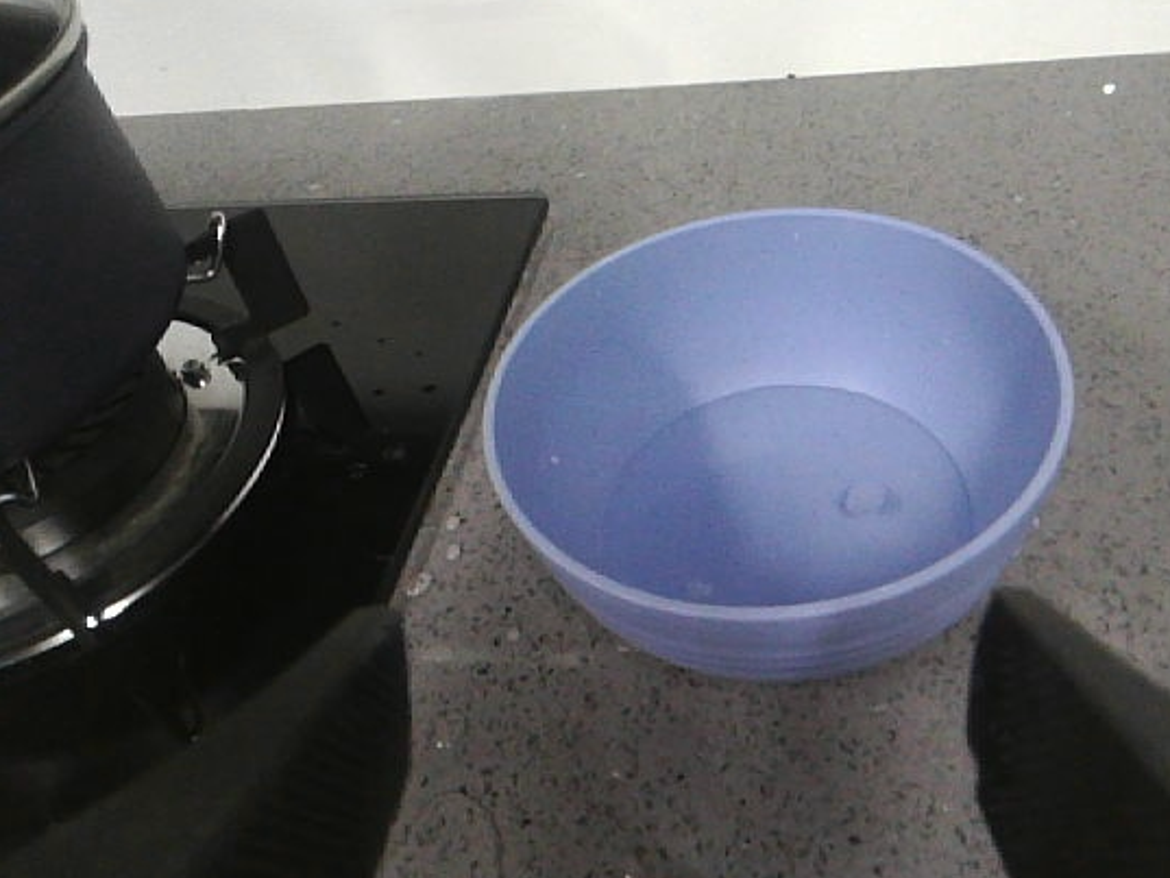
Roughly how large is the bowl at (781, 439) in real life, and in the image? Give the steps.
True size ≈ 13.8 cm
Opposite edges: (484, 444), (1064, 444)
Size in the image = 1064 - 484 = 580 px
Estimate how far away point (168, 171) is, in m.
0.554
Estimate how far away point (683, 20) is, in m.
0.540
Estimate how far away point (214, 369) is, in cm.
40.8
